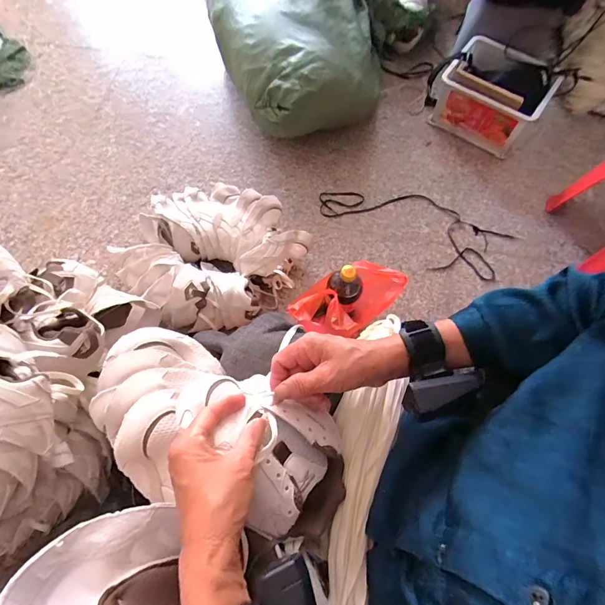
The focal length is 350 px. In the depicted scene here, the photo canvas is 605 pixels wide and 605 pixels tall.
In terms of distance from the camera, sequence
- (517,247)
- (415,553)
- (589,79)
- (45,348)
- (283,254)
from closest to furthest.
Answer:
1. (415,553)
2. (45,348)
3. (283,254)
4. (517,247)
5. (589,79)

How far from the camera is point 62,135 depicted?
3.625 feet

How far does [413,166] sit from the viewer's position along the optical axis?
3.562ft

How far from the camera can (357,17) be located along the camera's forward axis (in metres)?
1.00

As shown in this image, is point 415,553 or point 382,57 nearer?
point 415,553

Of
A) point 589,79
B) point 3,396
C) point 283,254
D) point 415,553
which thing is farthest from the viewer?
point 589,79

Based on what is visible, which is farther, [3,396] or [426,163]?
[426,163]

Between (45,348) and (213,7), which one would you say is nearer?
(45,348)

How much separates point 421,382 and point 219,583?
22.2cm

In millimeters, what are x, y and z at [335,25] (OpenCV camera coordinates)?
(90, -749, 936)

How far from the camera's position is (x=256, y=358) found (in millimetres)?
419

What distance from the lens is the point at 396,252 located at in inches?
38.38

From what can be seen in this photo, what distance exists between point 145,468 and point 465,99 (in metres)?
1.20

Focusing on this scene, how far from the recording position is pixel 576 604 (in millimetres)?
170

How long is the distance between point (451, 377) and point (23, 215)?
122.2 centimetres

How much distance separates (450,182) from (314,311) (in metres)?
0.62

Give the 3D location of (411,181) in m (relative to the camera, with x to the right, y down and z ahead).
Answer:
(0.334, -0.370, 1.056)

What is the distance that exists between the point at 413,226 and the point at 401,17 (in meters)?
0.73

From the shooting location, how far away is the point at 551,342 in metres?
0.31

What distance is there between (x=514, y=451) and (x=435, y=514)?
104 mm

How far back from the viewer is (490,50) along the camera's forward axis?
1.05 m

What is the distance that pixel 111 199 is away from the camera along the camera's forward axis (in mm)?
1048

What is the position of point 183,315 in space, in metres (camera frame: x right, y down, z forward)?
(-0.271, 0.030, 0.787)
